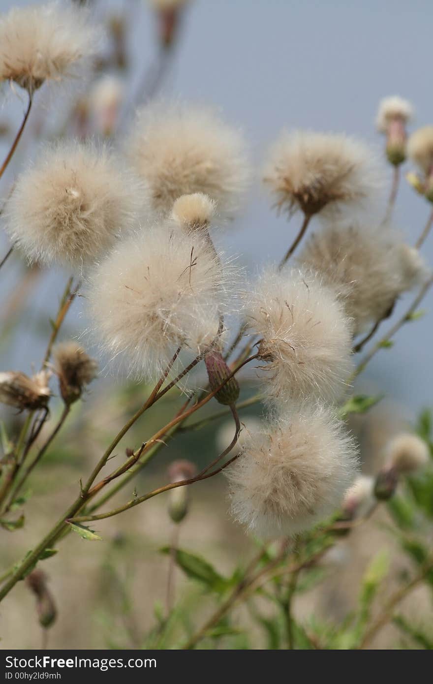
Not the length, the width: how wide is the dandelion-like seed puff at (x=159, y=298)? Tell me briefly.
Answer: About 0.026 m.
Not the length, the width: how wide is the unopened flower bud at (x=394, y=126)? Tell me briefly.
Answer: About 0.008 m.
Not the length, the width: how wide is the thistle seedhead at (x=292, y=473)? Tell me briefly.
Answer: About 0.026 m.
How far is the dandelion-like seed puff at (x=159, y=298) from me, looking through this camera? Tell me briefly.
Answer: About 0.186 m.
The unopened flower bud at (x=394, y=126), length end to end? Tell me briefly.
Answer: 0.020 m, roughly.
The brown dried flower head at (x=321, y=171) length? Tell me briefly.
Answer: Somewhere around 0.027 m.
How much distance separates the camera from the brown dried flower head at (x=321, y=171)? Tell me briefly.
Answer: Depth: 0.241 m.
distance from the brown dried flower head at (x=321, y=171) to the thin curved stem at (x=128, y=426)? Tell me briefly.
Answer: I get 0.087 m.
